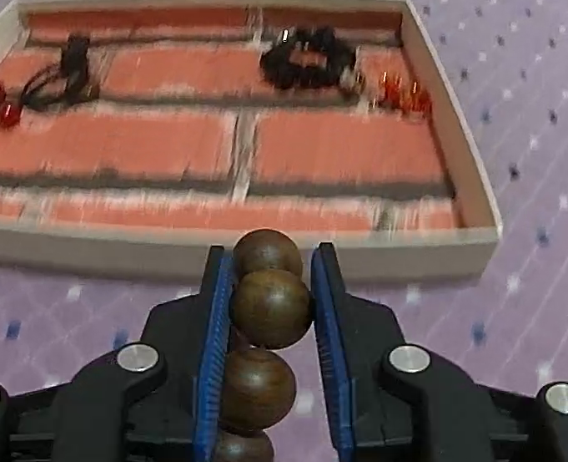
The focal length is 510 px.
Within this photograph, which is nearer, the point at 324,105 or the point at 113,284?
the point at 113,284

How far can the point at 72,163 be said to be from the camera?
0.287 metres

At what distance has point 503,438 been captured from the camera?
0.227 ft

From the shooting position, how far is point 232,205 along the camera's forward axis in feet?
0.890

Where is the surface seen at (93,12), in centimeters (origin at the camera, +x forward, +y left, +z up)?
(37.5, 15.7, 17.4)

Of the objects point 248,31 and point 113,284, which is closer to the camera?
point 113,284

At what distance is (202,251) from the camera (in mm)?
222

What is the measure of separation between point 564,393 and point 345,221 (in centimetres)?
20.1

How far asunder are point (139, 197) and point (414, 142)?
0.166m

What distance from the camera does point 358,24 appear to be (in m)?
0.385

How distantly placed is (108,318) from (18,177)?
0.384 feet

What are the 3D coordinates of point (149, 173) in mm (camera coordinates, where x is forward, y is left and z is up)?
(285, 76, 32)

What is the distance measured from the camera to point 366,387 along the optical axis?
3.04 inches

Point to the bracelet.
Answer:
[270, 309]

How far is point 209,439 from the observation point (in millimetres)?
70

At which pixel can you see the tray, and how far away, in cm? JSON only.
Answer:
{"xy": [183, 241], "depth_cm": 21.8}

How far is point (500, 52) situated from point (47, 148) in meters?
0.348

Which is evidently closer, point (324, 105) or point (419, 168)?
point (419, 168)

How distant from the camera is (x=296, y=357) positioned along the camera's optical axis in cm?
21.8
